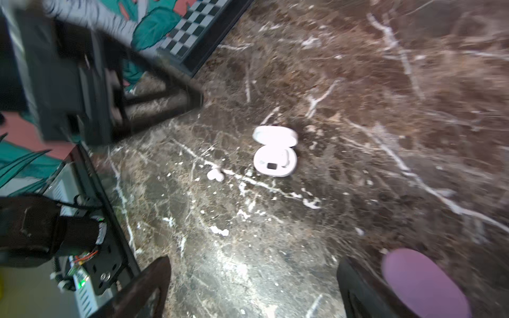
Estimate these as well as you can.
Prompt: In this image, is the white charging case at x=274, y=157 narrower than 26 millimeters? Answer yes or no.
Response: no

